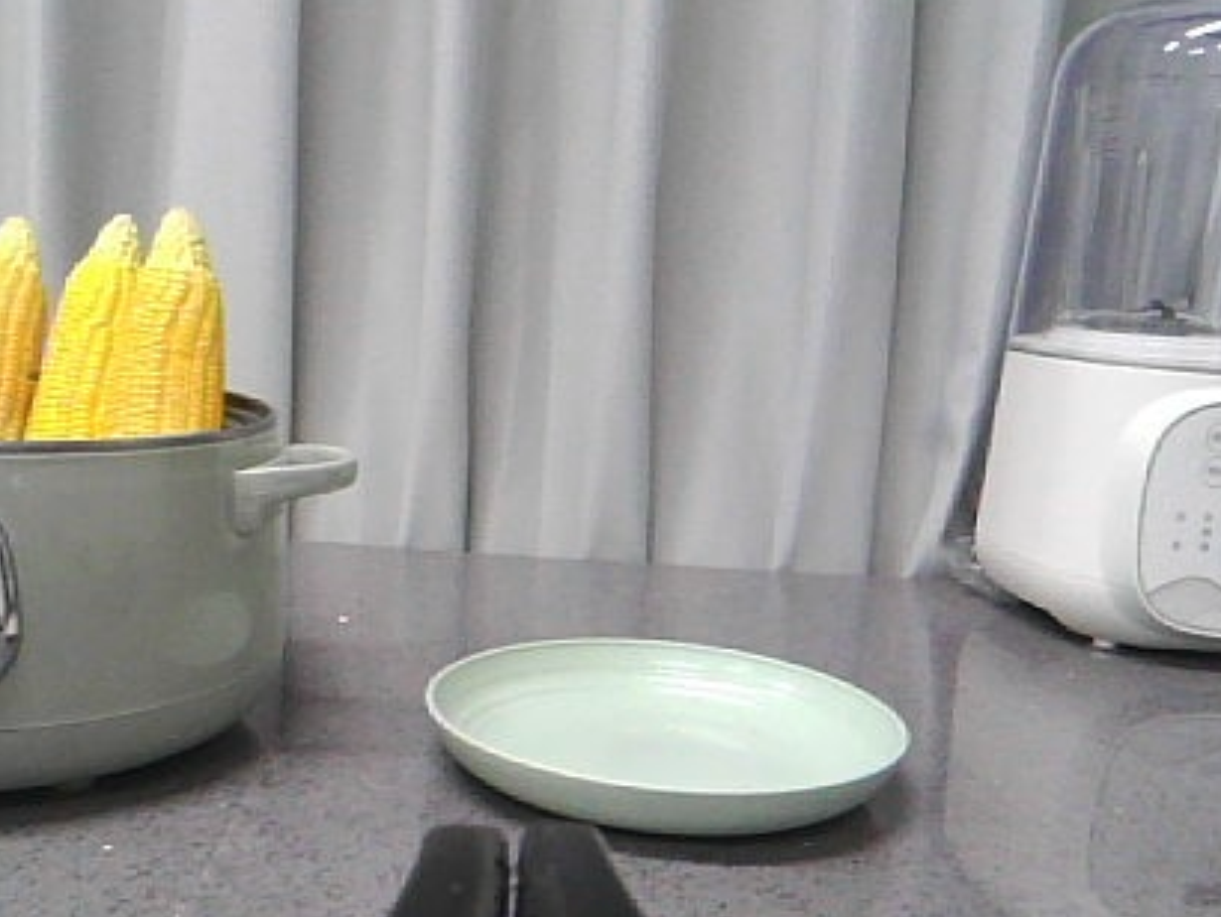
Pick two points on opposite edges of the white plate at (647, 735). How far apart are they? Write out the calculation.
Actual size ≈ 18.8 cm
Endpoints: (437, 722), (903, 751)
Size in pixels = sqrt((903 - 437)^2 + (751 - 722)^2) = 467 px
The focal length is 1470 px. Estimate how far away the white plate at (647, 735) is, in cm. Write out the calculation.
Distance = focal length * actual size / size in pixels = 1470 * 18.8 / 467 = 59.2 cm
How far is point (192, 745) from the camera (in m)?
0.571
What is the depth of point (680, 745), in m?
0.629
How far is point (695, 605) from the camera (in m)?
0.911
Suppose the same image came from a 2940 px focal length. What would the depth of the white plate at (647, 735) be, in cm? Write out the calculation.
Distance = focal length * actual size / size in pixels = 2940 * 18.8 / 467 = 118.4 cm
